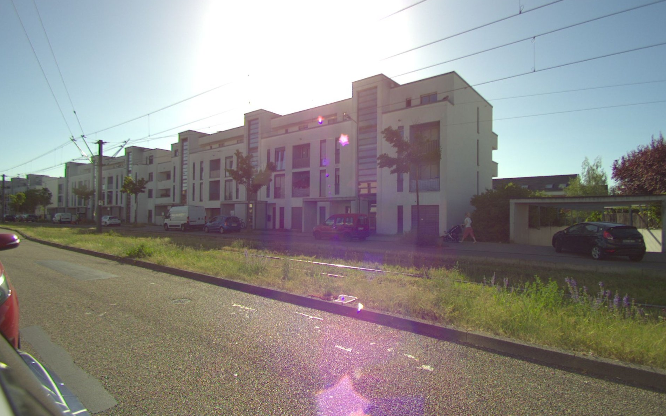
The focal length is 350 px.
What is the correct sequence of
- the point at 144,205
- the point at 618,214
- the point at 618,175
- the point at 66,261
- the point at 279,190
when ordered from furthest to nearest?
the point at 144,205, the point at 279,190, the point at 618,175, the point at 618,214, the point at 66,261

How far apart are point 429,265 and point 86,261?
10.6 meters

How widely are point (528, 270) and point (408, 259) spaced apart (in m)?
3.66

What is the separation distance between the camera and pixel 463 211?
92.9ft

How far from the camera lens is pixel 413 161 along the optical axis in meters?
19.4

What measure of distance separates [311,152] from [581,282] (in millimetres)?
28171

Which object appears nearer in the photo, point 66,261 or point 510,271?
point 510,271

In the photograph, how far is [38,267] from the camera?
968 cm

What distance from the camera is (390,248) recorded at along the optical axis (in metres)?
17.7

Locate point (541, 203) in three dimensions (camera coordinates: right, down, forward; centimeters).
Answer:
(1275, -23, 2152)

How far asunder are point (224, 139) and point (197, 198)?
8.69 m

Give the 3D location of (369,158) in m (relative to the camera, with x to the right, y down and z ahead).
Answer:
(3.18, -4.12, 30.10)

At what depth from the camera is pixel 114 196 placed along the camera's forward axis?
64.3 metres

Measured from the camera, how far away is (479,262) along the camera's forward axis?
461 inches

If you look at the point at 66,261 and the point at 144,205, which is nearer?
the point at 66,261

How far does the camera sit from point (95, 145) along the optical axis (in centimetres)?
2751

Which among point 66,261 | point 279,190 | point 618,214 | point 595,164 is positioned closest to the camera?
point 66,261

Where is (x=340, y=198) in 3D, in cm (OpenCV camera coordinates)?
(69, -85, 3169)

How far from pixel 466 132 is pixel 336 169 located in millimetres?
11422

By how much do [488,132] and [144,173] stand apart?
177 feet

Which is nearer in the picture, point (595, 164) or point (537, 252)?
point (537, 252)

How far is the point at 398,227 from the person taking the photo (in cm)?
2811

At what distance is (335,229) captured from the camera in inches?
878
